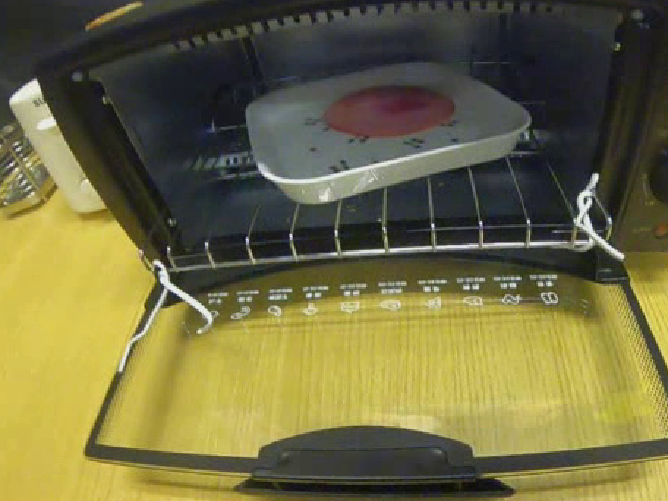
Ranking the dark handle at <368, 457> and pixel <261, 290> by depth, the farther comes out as pixel <261, 290>.
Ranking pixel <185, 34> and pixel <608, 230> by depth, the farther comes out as pixel <608, 230>.
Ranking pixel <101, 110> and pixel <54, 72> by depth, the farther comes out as pixel <101, 110>.
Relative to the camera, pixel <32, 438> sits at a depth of 22 cm.
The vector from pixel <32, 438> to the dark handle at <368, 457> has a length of 22 cm.
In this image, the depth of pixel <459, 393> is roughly 20 cm.
